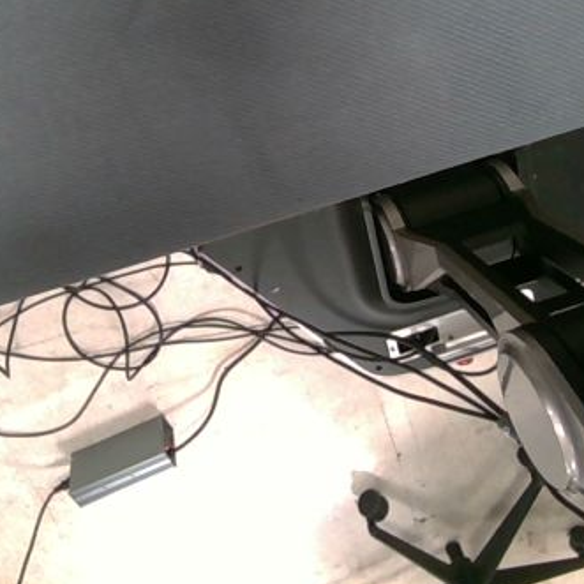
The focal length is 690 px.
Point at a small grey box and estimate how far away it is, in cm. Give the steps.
Position in the image: (119, 461)
Edge pixels: (70, 482), (172, 437)
Span in the image = √((172 - 70)² + (482 - 437)²) = 111 px
True span ≈ 20.5 cm
Depth = focal length · true span / span in the image = 690 · 20.5 / 111 = 127.4 cm
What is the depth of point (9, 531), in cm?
135.0
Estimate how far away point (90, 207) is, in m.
0.158
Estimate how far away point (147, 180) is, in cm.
15.8
